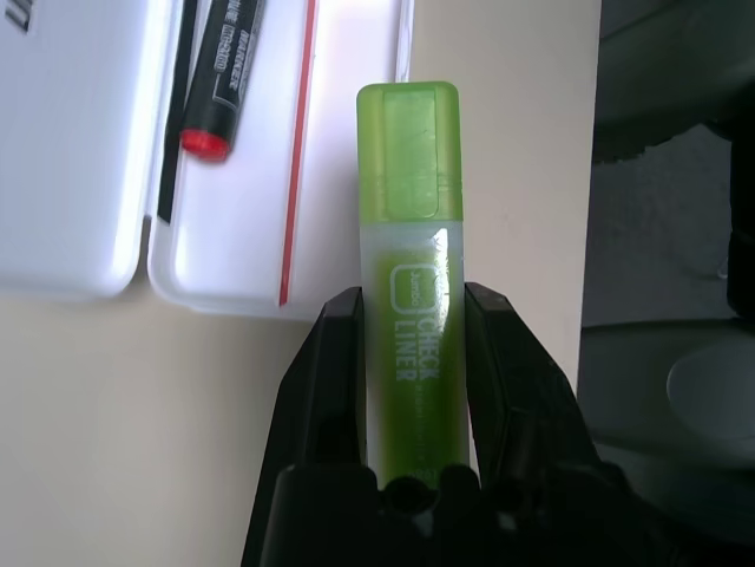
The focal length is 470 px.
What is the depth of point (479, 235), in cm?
16.8
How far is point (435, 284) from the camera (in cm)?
10.6
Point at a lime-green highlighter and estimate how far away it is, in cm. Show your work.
Position in the image: (409, 136)
Opposite edges: (362, 286), (463, 284)
Size in pixels = √((463 − 362)² + (286 − 284)²) = 101 px
Real size ≈ 2.3 cm
Distance from the camera = focal length × real size ÷ size in pixels = 470 × 2.3 ÷ 101 = 10.7 cm
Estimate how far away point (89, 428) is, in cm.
16.7
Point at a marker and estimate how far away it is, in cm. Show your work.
Position in the image: (231, 30)
Opposite edges: (194, 70), (247, 83)
Size in pixels = √((247 − 194)² + (83 − 70)²) = 55 px
Real size ≈ 1.9 cm
Distance from the camera = focal length × real size ÷ size in pixels = 470 × 1.9 ÷ 55 = 16.2 cm
